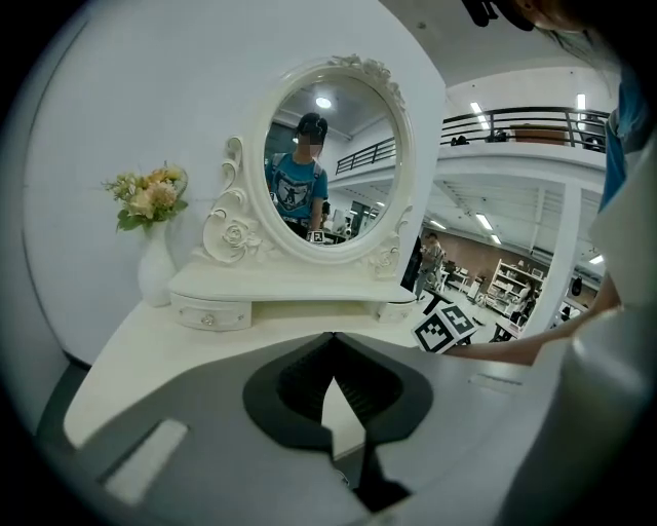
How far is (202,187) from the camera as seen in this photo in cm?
30.2

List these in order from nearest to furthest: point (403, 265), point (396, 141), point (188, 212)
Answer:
point (188, 212) < point (396, 141) < point (403, 265)

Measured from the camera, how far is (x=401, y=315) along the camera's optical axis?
49.1 cm

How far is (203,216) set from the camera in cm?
32.4

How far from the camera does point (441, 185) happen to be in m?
2.65

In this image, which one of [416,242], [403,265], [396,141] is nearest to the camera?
[396,141]

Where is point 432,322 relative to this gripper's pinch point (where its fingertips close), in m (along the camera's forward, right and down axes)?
(0.103, 0.158, 0.046)

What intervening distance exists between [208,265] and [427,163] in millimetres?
870

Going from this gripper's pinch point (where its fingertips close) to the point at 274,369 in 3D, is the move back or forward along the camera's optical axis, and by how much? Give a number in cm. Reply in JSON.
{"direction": "back", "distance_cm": 5.3}

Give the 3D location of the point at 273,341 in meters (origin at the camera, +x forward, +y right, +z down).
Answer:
(0.307, -0.123, 0.179)

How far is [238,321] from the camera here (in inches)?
11.50

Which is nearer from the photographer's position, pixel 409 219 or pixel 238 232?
pixel 238 232

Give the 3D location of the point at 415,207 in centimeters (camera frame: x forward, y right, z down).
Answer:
(57.0, 35.0, -21.8)

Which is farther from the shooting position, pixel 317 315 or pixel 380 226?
pixel 380 226

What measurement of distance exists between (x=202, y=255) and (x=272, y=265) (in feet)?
0.61

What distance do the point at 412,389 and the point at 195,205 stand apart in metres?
0.49

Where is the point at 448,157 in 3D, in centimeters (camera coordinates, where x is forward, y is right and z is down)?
(187.8, 191.9, -166.4)

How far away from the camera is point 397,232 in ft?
1.81

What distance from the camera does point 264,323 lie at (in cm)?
35.0

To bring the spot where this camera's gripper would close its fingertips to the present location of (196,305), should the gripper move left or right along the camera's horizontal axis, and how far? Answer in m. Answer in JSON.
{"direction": "left", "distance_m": 0.266}

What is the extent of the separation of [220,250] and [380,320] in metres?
0.51

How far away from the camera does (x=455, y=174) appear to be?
6.097 ft

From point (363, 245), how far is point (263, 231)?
1.039 ft

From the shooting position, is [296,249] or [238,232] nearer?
[238,232]

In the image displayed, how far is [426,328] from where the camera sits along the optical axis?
21.8cm

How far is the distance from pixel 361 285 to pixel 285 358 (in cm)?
47.4

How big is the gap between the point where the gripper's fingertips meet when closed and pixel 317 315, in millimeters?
354
